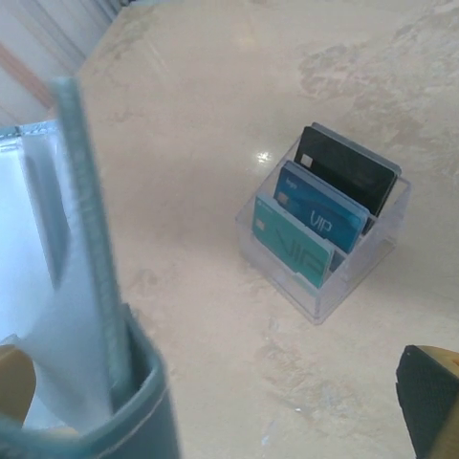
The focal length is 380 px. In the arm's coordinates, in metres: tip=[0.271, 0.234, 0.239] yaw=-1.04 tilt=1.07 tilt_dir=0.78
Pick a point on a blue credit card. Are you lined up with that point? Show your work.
Blue credit card: pixel (297, 251)
Where the gripper would land if lowered straight down: (347, 423)
Gap right in the image ~ -0.013 m
Gap up in the image ~ 0.124 m
Image right, in the arm's axes = (cos(yaw), sin(yaw)) = (cos(-1.04), sin(-1.04)) = (0.506, -0.862)
Image up, in the arm's axes = (-sin(yaw), cos(yaw)) = (0.862, 0.506)
Move = gap right * image right + gap up * image up = -0.013 * (0.506, -0.862) + 0.124 * (0.862, 0.506) = (0.100, 0.074) m
Target = tip + move = (0.271, 0.234) + (0.100, 0.074) = (0.371, 0.308) m
Distance to move = sqrt(0.100**2 + 0.074**2) = 0.124 m
Lined up (within 0.02 m)? 0.124 >= 0.02, so no
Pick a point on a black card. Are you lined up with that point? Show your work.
Black card: pixel (353, 174)
Where the gripper would land if lowered straight down: (347, 423)
Gap right in the image ~ 0.042 m
Gap up in the image ~ 0.164 m
Image right, in the arm's axes = (cos(yaw), sin(yaw)) = (cos(-1.04), sin(-1.04)) = (0.506, -0.862)
Image up, in the arm's axes = (-sin(yaw), cos(yaw)) = (0.862, 0.506)
Move = gap right * image right + gap up * image up = 0.042 * (0.506, -0.862) + 0.164 * (0.862, 0.506) = (0.163, 0.047) m
Target = tip + move = (0.271, 0.234) + (0.163, 0.047) = (0.434, 0.281) m
Distance to move = sqrt(0.163**2 + 0.047**2) = 0.170 m
Lined up (within 0.02 m)? 0.170 >= 0.02, so no
